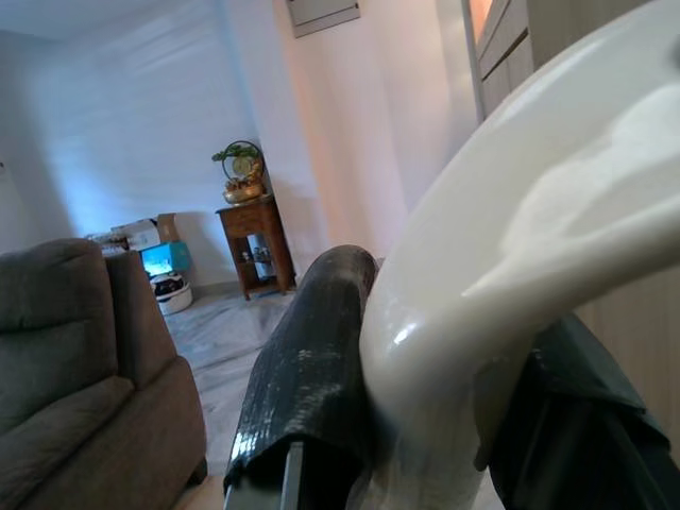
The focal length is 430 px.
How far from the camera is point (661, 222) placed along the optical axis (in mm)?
55

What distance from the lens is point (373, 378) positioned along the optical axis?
0.190ft

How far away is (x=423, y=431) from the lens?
6.0 cm

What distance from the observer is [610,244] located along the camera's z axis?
5.7cm

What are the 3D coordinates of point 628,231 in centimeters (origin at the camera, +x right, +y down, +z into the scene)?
(3.7, -0.3, 5.5)

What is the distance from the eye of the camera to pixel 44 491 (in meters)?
0.893

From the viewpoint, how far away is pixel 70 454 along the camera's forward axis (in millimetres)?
948

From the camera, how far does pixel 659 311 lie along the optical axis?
35.78 inches

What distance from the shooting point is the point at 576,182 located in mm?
58

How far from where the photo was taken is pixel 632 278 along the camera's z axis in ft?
0.218
